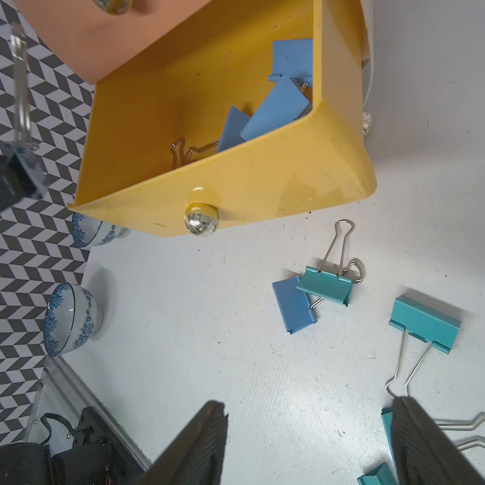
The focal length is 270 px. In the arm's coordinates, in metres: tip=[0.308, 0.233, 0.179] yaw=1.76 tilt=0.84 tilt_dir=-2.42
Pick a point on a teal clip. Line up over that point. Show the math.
Teal clip: at (426, 323)
Spot straight below the gripper: (384, 355)
Gap right in the picture ≈ 0.035 m
Gap up in the picture ≈ 0.026 m
Picture right, in the arm's axes = (cos(yaw), sin(yaw)) = (cos(1.76), sin(1.76)) = (-0.188, 0.982)
Picture up, in the arm's axes = (-sin(yaw), cos(yaw)) = (-0.982, -0.188)
Move = gap right × picture right + gap up × picture up = 0.035 × (-0.188, 0.982) + 0.026 × (-0.982, -0.188) = (-0.032, 0.029) m
Goal = tip + move = (0.308, 0.233) + (-0.032, 0.029) = (0.276, 0.262) m
Distance to move = √((-0.032)² + 0.029²) = 0.043 m
Lined up before the move (within 0.02 m)? 0.043 ≥ 0.02, so no
